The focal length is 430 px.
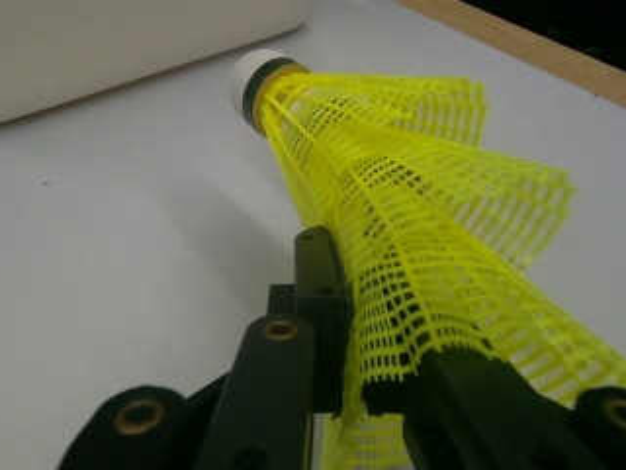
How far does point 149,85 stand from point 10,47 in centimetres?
7.1

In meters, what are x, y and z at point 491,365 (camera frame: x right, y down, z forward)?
(0.026, 0.019, 0.061)

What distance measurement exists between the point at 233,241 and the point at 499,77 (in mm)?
213

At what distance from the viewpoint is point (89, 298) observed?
157 mm

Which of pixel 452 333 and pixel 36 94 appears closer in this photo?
pixel 452 333

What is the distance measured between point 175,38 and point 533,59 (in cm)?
26.0

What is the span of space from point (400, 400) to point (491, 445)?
0.072ft

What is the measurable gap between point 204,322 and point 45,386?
0.176ft

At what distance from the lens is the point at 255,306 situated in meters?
0.16

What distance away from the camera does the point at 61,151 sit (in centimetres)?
20.6

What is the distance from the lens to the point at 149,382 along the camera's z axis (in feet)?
0.46

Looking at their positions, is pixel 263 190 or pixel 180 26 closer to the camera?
pixel 263 190

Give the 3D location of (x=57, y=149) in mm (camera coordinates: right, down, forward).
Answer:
(-127, -42, 207)

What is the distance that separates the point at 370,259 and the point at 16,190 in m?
0.18

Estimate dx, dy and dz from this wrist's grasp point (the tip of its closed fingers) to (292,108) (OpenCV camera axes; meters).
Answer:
(-0.012, -0.042, 0.006)

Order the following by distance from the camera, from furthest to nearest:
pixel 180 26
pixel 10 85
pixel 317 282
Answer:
pixel 180 26
pixel 10 85
pixel 317 282

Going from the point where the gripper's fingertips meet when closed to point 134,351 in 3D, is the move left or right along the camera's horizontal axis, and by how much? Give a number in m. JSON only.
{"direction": "left", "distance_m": 0.068}

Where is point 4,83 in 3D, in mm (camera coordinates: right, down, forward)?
(-146, -72, 197)

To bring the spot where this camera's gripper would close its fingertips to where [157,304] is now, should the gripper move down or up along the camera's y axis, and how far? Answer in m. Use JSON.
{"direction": "down", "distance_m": 0.019}

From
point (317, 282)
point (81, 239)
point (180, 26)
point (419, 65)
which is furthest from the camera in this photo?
point (419, 65)

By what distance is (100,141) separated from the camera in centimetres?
21.3

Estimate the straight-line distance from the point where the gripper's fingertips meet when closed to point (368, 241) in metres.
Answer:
0.03

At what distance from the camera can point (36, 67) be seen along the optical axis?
0.657ft

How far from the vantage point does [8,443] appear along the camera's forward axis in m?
0.12

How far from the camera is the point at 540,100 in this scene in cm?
26.4

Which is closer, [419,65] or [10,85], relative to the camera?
[10,85]

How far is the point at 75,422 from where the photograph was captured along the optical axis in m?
0.13
